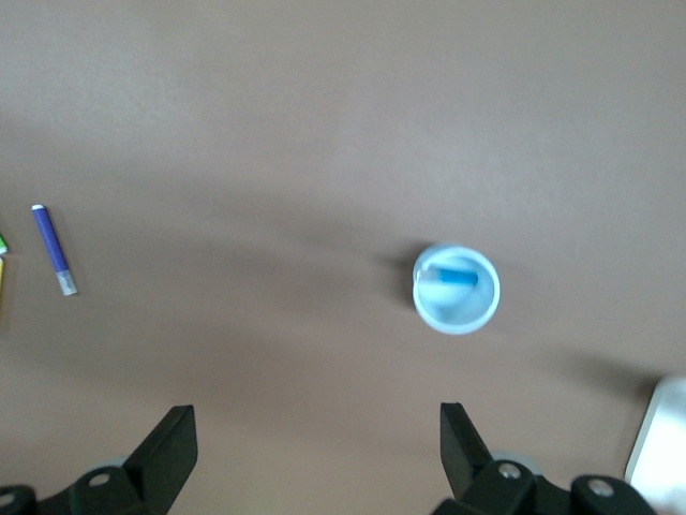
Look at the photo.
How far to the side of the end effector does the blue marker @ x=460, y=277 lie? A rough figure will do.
right 156 mm
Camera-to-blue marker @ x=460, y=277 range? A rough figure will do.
512 mm
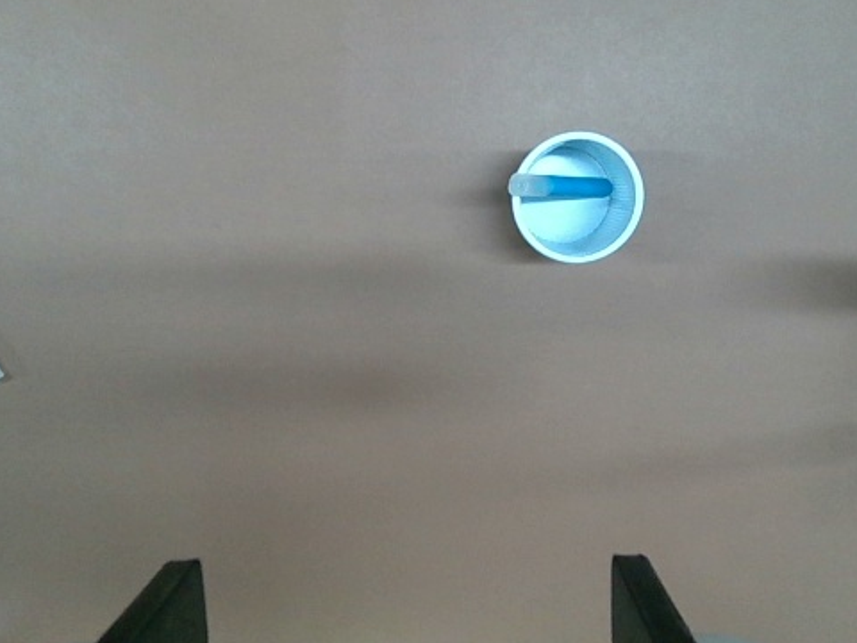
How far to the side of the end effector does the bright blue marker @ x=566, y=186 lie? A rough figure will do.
right 102 mm
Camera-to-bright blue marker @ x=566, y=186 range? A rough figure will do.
535 mm
